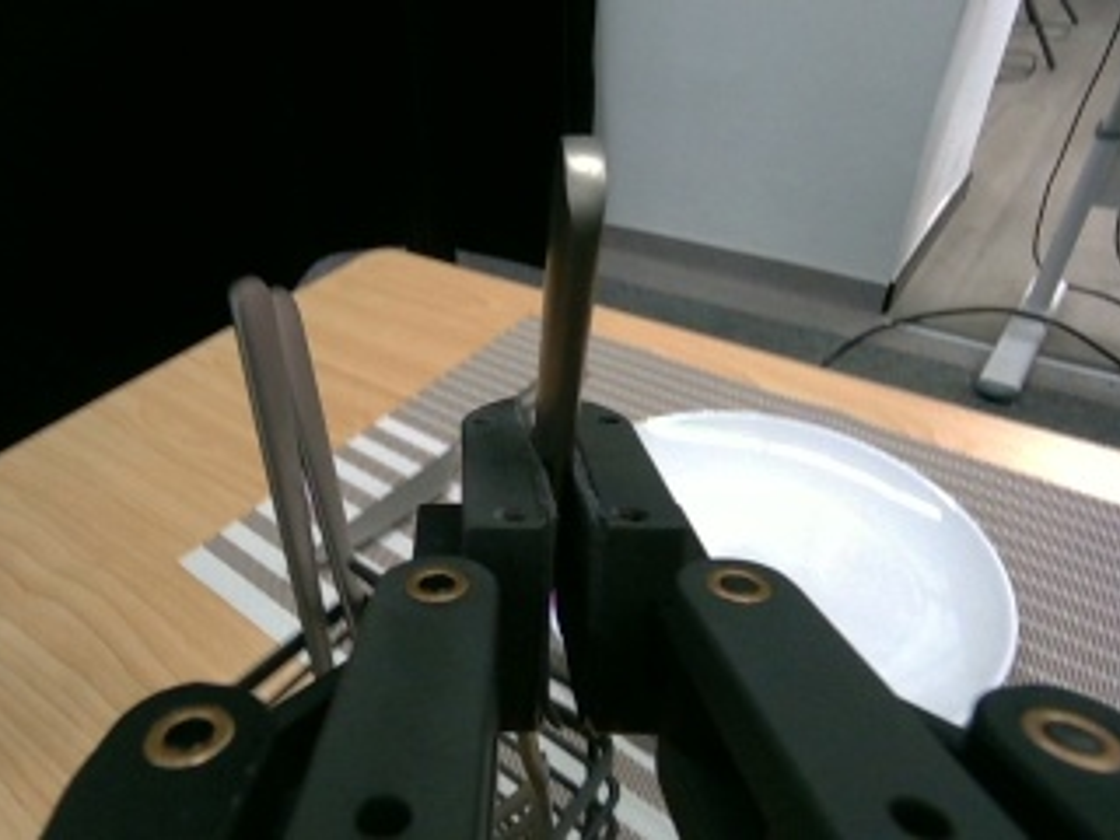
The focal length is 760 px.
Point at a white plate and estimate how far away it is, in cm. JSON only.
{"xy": [803, 502], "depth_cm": 37.5}
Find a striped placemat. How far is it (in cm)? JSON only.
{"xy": [1111, 568], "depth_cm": 33.4}
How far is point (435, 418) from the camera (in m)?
0.47
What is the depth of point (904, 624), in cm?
31.4
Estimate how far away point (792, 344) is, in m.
1.67
